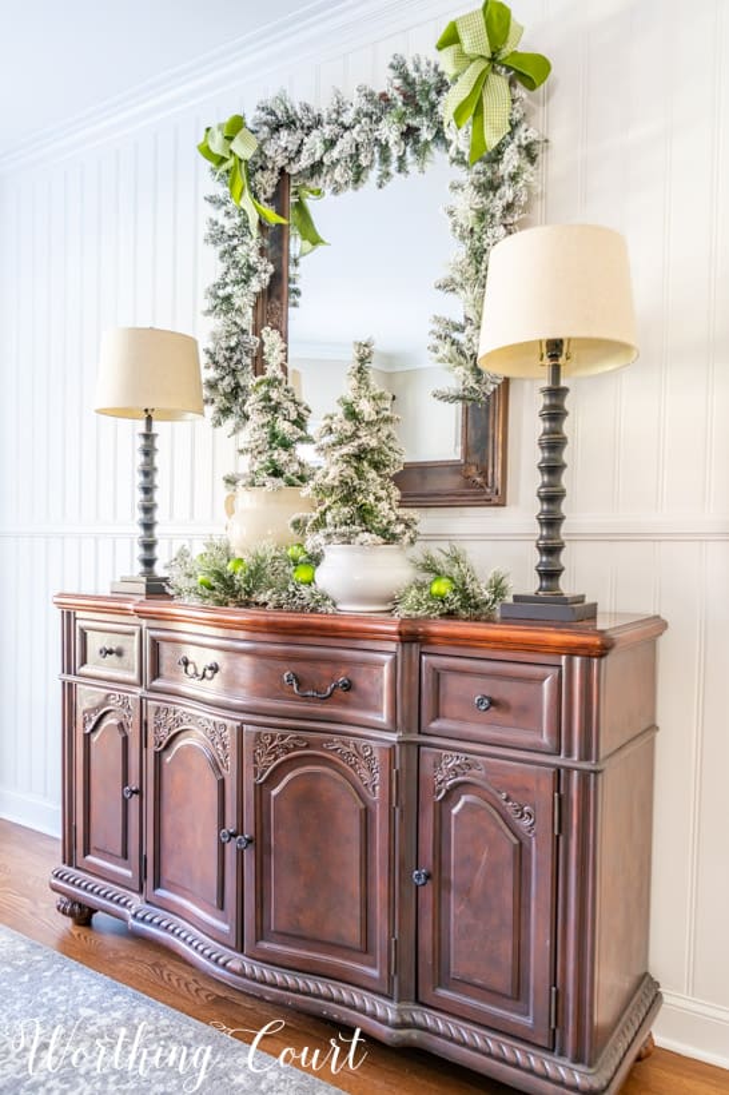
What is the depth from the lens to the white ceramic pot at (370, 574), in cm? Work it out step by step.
Edge pixels: (315, 575), (414, 575)
Actual size across the line of sight: about 21.9 cm
Apparent size = 414 - 315 = 99 px
Focal length: about 760 px
Distance = focal length * actual size / apparent size = 760 * 21.9 / 99 = 168.1 cm
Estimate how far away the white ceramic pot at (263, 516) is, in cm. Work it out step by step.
Edge pixels: (226, 510), (312, 510)
Actual size across the line of sight: about 23.0 cm
Apparent size = 312 - 226 = 86 px
Distance = focal length * actual size / apparent size = 760 * 23.0 / 86 = 203.3 cm
